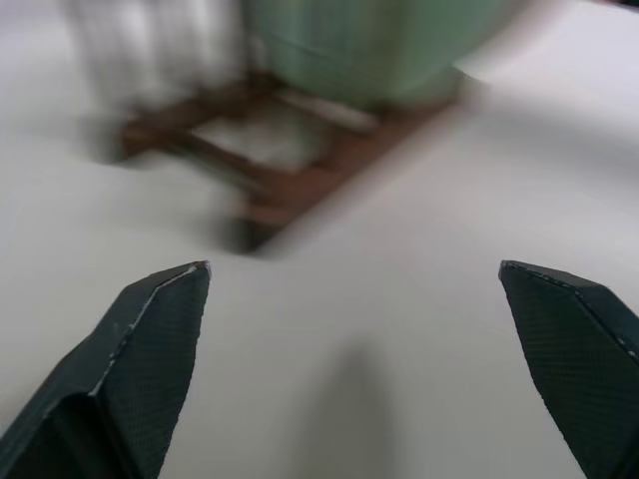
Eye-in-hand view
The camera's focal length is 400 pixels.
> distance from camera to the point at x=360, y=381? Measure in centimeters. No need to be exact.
13 centimeters from the camera.
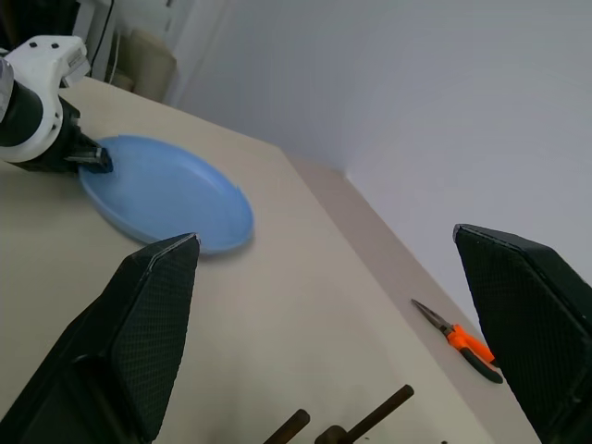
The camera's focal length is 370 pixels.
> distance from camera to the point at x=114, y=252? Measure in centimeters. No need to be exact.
31 centimeters from the camera.
